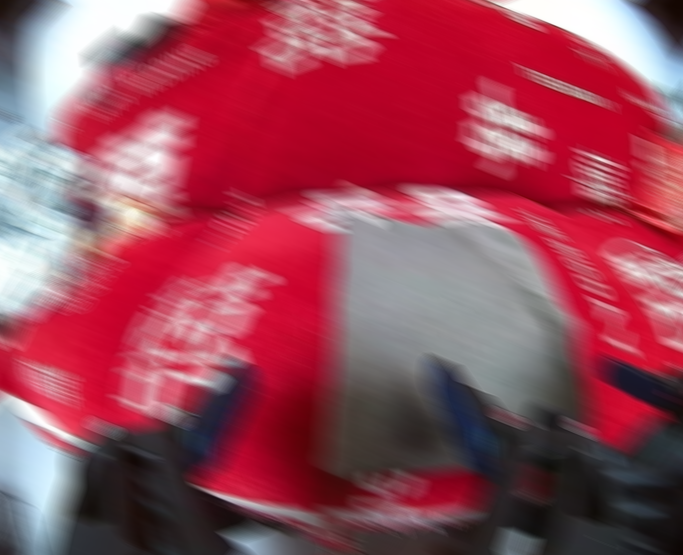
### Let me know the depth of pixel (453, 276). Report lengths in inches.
9 in

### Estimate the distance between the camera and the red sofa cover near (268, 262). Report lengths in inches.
14 in

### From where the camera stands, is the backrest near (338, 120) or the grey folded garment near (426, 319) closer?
the grey folded garment

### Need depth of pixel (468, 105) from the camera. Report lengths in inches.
17 in

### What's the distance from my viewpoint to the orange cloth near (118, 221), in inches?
21 in

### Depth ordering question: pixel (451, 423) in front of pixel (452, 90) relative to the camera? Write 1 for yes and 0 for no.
1

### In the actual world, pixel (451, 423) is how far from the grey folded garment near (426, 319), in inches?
4 in

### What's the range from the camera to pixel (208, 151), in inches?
20 in

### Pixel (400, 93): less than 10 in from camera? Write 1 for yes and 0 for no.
0

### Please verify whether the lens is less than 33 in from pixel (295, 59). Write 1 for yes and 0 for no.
1

